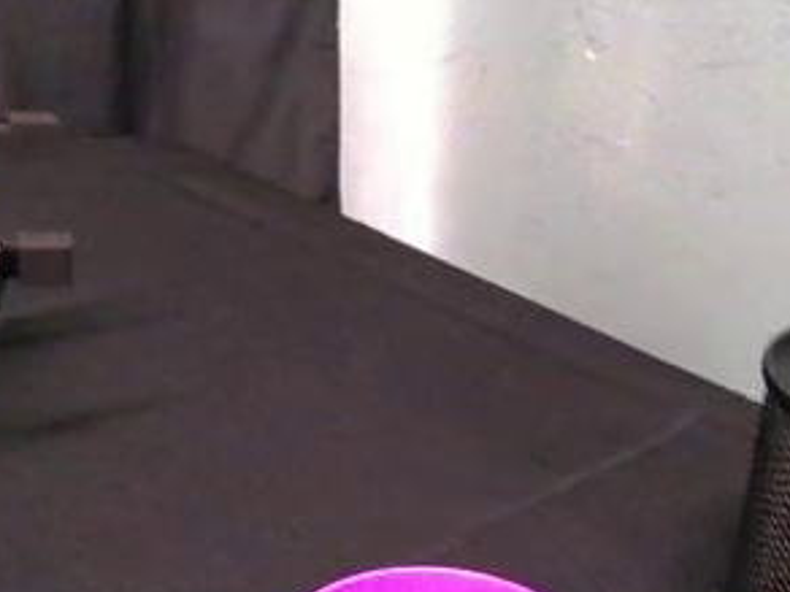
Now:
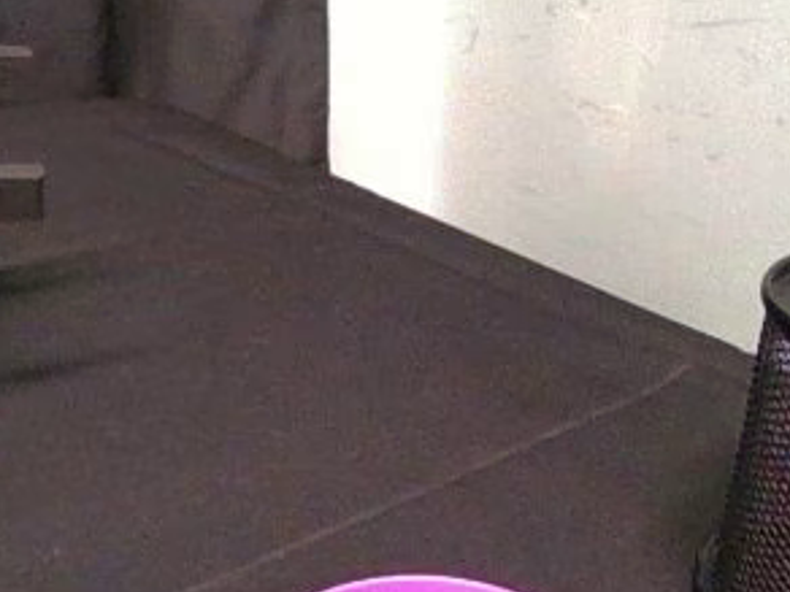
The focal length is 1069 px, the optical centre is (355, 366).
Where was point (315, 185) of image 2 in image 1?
[327, 228]
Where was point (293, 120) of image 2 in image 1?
[305, 157]
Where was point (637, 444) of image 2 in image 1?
[644, 496]
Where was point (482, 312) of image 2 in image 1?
[494, 359]
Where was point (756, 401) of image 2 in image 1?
[759, 469]
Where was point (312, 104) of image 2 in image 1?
[324, 140]
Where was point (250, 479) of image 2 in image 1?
[271, 534]
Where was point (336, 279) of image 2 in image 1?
[351, 326]
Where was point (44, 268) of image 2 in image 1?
[67, 317]
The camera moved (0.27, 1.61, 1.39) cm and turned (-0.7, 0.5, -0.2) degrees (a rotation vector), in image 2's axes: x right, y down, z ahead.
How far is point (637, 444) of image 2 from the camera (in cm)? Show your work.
Match in image 1: (644, 496)
Lens distortion: small
Without the rotation = (644, 496) rotated by (0.7, -0.5, 0.2) degrees = (633, 483)
Shift in y = 483 − 444 = 39 px
Pixels from centre = 483 − 366 = 117 px
Depth = (focal length × move down − pixels from centre × move ahead) ÷ shift = (1069 × 1.61 − 117 × 1.39) ÷ 39 = (1721.09 − 162.63) ÷ 39 = 1558.46 ÷ 39 = 40.0 cm
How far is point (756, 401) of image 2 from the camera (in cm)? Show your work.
Match in image 1: (759, 469)
Lens distortion: small
Without the rotation = (759, 469) rotated by (0.7, -0.5, 0.2) degrees = (748, 457)
Shift in y = 457 − 401 = 56 px
Pixels from centre = 457 − 366 = 91 px
Depth = (focal length × move down − pixels from centre × move ahead) ÷ shift = (1069 × 1.61 − 91 × 1.39) ÷ 56 = (1721.09 − 126.49) ÷ 56 = 1594.6 ÷ 56 = 28.5 cm
